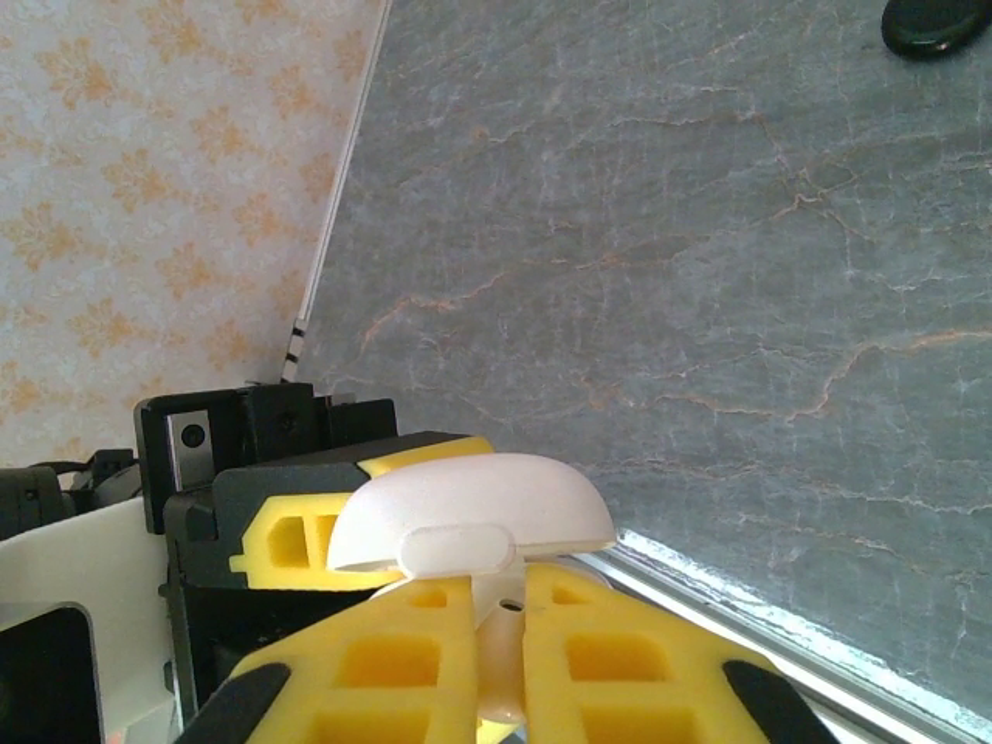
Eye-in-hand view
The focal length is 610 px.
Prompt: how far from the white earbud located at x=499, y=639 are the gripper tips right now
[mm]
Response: I'd put it at 8 millimetres.

